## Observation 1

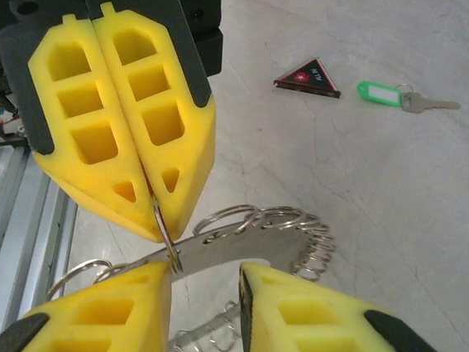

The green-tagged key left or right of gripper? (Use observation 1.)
right
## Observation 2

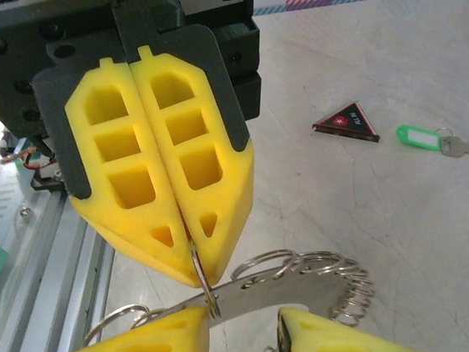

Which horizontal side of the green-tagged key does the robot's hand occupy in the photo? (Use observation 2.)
left
